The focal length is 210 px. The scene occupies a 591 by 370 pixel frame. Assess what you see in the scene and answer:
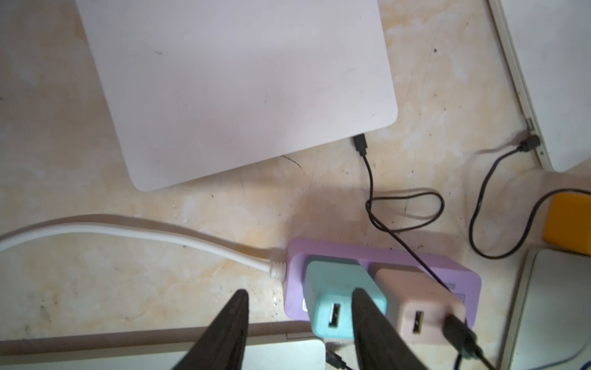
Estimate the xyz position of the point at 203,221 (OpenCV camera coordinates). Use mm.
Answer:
(-78, 30, 172)

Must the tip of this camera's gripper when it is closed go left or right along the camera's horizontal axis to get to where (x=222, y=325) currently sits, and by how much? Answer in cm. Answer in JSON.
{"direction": "left", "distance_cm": 2.6}

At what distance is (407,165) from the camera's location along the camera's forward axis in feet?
0.606

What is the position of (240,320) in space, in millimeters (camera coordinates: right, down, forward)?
(-23, 52, 83)

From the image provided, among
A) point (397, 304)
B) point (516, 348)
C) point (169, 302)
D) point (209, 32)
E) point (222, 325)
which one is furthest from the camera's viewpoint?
point (516, 348)

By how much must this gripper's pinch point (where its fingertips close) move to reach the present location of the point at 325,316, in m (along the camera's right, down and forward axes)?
(0.014, 0.014, 0.012)

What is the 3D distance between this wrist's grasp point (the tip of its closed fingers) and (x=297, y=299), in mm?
64

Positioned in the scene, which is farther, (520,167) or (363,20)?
(520,167)

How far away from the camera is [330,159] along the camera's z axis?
178 mm

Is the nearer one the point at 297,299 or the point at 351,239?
the point at 297,299

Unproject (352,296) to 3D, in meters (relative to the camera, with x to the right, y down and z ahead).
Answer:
(0.025, 0.048, 0.095)

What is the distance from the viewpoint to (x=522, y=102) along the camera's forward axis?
0.186m

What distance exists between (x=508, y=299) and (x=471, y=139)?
0.505ft

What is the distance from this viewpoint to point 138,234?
0.536ft

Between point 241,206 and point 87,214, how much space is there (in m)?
0.120

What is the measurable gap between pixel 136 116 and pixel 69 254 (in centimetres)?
11.9

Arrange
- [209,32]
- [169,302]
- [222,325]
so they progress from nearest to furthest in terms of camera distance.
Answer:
1. [222,325]
2. [209,32]
3. [169,302]

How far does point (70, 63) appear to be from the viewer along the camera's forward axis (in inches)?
6.09

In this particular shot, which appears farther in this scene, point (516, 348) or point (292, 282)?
point (516, 348)

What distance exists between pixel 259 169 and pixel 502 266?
248 millimetres

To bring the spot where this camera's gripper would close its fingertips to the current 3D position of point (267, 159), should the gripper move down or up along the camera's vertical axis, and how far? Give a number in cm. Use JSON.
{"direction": "up", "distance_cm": 6.8}

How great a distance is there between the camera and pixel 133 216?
0.167 metres

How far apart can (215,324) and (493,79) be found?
0.890ft

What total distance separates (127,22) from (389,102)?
198 millimetres

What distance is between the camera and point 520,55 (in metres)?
0.176

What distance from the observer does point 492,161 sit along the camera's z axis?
0.192m

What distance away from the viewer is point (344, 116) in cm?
16.2
